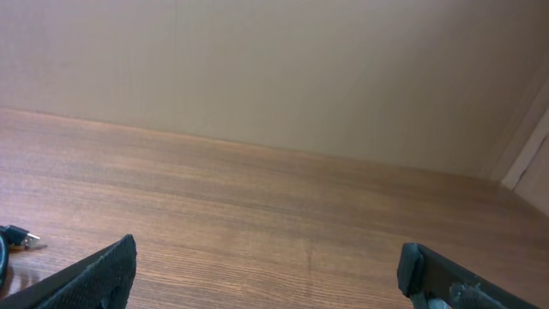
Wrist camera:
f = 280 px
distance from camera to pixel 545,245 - 0.442m
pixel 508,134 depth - 0.605m
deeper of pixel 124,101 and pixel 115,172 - pixel 124,101
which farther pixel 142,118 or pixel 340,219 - pixel 142,118
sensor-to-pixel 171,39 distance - 0.551m
